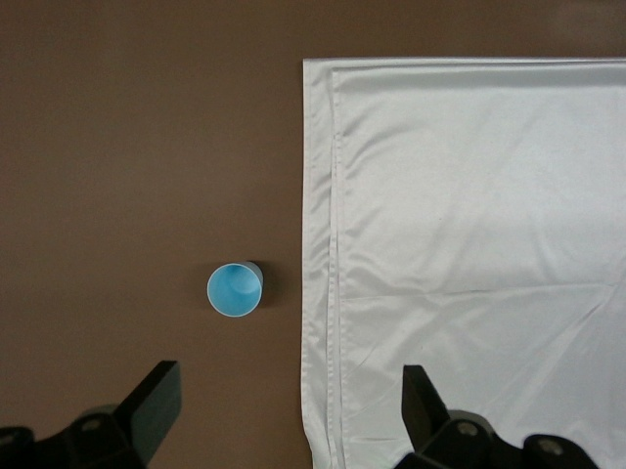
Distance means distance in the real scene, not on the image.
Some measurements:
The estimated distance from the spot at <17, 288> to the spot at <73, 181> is 0.203 meters.
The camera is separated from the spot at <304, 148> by 0.589 meters.
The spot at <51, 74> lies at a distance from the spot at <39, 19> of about 0.081 meters.
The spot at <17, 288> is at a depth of 0.614 meters.
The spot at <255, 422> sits 0.637 meters from the camera.
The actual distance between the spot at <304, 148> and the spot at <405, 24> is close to 0.238 meters.
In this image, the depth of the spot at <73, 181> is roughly 0.596 meters.
